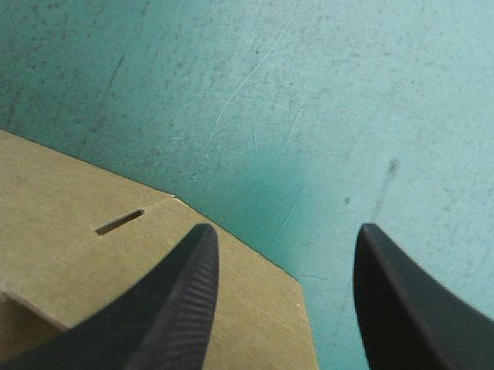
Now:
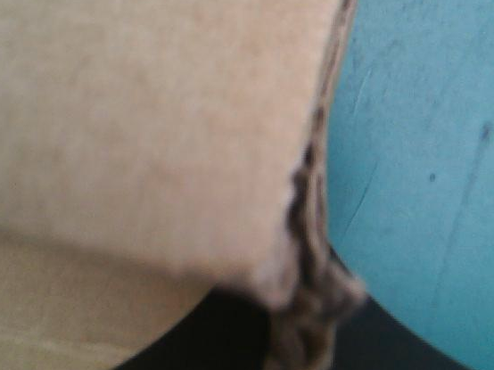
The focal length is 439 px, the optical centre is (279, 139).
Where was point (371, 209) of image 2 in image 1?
[296, 224]
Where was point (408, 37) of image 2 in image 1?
[336, 86]
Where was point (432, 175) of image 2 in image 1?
[347, 199]
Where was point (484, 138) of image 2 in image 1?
[391, 172]
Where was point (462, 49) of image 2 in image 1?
[377, 99]
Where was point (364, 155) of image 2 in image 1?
[294, 178]
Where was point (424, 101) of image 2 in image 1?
[345, 137]
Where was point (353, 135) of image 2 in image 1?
[286, 160]
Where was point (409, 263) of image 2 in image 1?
[324, 273]
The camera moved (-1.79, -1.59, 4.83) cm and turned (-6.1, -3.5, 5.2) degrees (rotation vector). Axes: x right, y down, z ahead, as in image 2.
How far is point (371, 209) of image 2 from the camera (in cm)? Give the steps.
In image 1: (296, 224)
Lens distortion: small
Corrected for the turn = (296, 224) rotated by (6.1, 3.5, -5.2) degrees = (328, 174)
Disparity in x = 328 - 371 = -43 px
Pixels from centre = 328 - 279 = 49 px
Depth = (focal length * move right - pixels from centre * move ahead) / disparity = (439 * (-1.79) - 49 * 4.83) / (-43) = (-785.81 - 236.67) / (-43) = -1022.48 / (-43) = 23.8 cm
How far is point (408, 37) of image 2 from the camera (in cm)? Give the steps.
In image 1: (336, 86)
Lens distortion: small
Corrected for the turn = (336, 86) rotated by (6.1, 3.5, -5.2) degrees = (358, 31)
Disparity in x = 358 - 408 = -50 px
Pixels from centre = 358 - 279 = 79 px
Depth = (focal length * move right - pixels from centre * move ahead) / disparity = (439 * (-1.79) - 79 * 4.83) / (-50) = (-785.81 - 381.57) / (-50) = -1167.38 / (-50) = 23.3 cm
